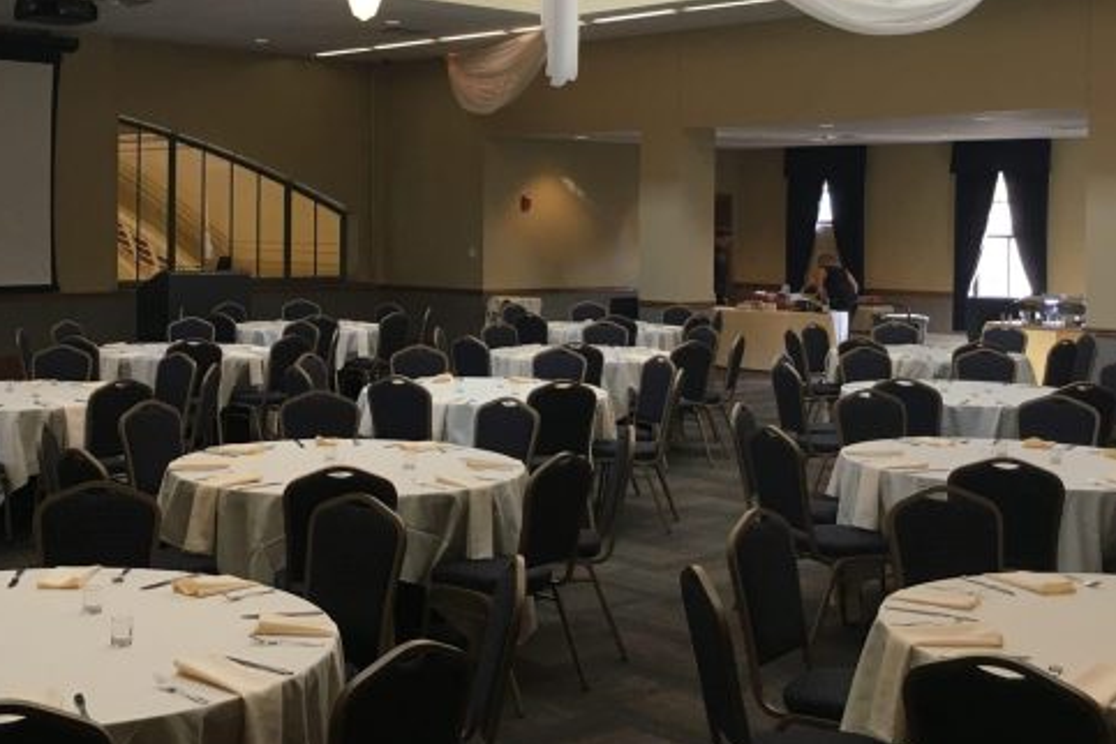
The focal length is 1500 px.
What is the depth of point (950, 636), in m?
4.094
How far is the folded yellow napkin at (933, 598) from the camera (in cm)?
449.6
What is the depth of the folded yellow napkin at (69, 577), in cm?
453.1
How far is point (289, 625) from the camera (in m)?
4.082
